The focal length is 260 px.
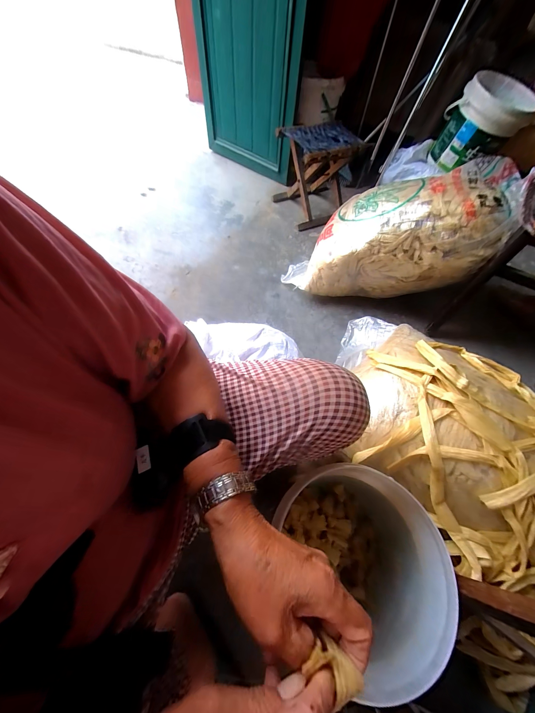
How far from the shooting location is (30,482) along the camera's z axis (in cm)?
14.7

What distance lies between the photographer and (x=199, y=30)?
1031 mm

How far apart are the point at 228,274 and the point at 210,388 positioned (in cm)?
81.7

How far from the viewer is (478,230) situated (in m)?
0.666

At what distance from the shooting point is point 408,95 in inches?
49.68

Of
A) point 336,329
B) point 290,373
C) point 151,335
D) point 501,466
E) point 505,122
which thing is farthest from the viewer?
point 505,122

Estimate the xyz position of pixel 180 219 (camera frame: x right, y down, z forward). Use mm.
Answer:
(-400, -633, 1188)

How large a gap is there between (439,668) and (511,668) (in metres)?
0.315

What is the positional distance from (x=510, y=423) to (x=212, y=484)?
1.943 feet

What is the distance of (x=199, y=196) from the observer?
1.294 metres

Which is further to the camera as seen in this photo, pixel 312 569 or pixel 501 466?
pixel 501 466

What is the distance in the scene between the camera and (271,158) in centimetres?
126.6

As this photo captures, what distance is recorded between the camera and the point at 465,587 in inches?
14.35

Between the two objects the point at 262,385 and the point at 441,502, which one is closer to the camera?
the point at 262,385

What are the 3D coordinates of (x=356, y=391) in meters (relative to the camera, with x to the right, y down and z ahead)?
(0.104, 0.041, 0.299)

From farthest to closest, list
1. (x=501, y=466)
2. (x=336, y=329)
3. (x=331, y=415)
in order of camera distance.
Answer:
(x=336, y=329) > (x=501, y=466) > (x=331, y=415)

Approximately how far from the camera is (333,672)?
17.2cm

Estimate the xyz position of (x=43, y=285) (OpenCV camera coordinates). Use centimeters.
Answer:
(-12.7, -4.0, 14.6)

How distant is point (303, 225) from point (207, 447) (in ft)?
3.904

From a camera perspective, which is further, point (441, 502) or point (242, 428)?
point (441, 502)

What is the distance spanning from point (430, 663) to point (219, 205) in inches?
59.29

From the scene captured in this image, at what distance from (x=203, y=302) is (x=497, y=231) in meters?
0.873

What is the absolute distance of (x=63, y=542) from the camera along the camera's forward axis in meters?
0.168
